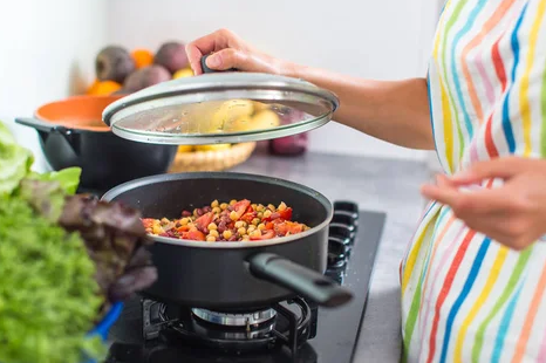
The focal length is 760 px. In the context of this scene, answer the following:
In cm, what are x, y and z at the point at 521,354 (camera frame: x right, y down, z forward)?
(27, 19, 82)

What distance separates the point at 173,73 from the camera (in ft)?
5.42

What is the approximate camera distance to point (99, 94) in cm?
164

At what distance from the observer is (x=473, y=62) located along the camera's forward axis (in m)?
0.90

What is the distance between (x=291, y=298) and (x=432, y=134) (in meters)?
0.34

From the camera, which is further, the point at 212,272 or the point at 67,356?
the point at 212,272

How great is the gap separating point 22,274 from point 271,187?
1.81 feet

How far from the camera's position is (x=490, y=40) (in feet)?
2.95

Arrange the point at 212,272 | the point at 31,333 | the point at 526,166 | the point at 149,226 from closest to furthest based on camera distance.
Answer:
the point at 31,333 < the point at 526,166 < the point at 212,272 < the point at 149,226

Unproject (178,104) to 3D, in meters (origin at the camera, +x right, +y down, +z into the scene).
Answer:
(-0.11, -0.09, 0.86)

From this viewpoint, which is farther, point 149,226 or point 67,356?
point 149,226

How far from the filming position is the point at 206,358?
87 cm

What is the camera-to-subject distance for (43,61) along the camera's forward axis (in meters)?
1.53

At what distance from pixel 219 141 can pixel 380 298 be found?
1.21 ft

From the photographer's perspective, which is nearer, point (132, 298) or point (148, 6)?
point (132, 298)

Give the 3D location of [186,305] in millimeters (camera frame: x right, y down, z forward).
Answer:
(-95, 136, 835)

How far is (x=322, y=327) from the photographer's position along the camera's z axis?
3.14ft

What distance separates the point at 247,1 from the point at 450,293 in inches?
42.2

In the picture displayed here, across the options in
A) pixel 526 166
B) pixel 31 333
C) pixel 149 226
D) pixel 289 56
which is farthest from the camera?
pixel 289 56

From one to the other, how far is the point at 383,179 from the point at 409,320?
0.74 m

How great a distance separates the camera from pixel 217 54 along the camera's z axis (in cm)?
105

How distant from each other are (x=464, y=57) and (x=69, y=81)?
1012 millimetres

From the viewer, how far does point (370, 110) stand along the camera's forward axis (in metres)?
1.15
